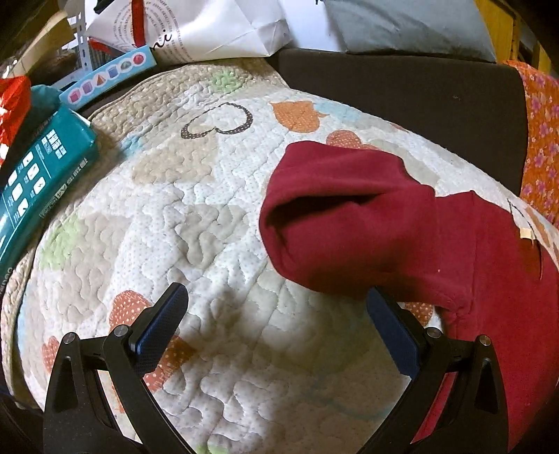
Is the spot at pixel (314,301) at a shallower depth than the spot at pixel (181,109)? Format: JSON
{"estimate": true}

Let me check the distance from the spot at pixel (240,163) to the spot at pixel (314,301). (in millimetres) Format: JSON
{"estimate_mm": 162}

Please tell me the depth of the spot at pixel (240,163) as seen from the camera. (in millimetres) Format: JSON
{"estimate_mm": 228}

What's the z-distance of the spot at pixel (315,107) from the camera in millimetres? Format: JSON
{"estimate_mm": 313}

